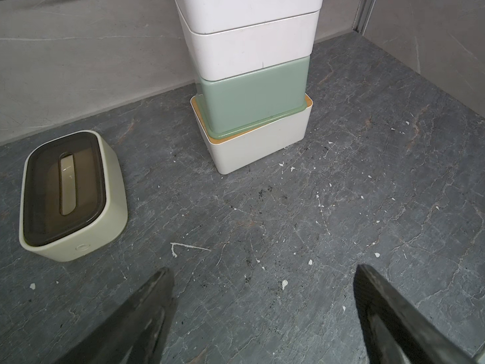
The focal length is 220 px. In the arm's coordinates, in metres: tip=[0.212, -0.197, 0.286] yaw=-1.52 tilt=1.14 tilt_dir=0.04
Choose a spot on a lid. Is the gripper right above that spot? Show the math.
Lid: at (64, 192)
Going straight down, the gripper lands at: (263, 327)
Offset right in the image ≈ -0.315 m
Offset up in the image ≈ 0.160 m
Image right, in the arm's axes = (cos(yaw), sin(yaw)) = (cos(-1.52), sin(-1.52)) = (0.051, -0.999)
Image up, in the arm's axes = (-sin(yaw), cos(yaw)) = (0.999, 0.051)
Move = offset right × image right + offset up × image up = -0.315 × (0.051, -0.999) + 0.160 × (0.999, 0.051) = (0.144, 0.323) m
Goal = tip + move = (0.212, -0.197) + (0.144, 0.323) = (0.356, 0.126) m
Distance to move = √(0.144² + 0.323²) = 0.354 m
Lined up (within 0.02 m)? 0.354 ≥ 0.02, so no
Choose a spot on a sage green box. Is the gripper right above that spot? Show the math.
Sage green box: at (245, 101)
Going straight down, the gripper lands at: (263, 327)
Offset right in the image ≈ -0.029 m
Offset up in the image ≈ 0.261 m
Image right, in the arm's axes = (cos(yaw), sin(yaw)) = (cos(-1.52), sin(-1.52)) = (0.051, -0.999)
Image up, in the arm's axes = (-sin(yaw), cos(yaw)) = (0.999, 0.051)
Move = offset right × image right + offset up × image up = -0.029 × (0.051, -0.999) + 0.261 × (0.999, 0.051) = (0.259, 0.042) m
Goal = tip + move = (0.212, -0.197) + (0.259, 0.042) = (0.471, -0.155) m
Distance to move = √(0.259² + 0.042²) = 0.262 m
Lined up (within 0.02 m)? 0.262 ≥ 0.02, so no
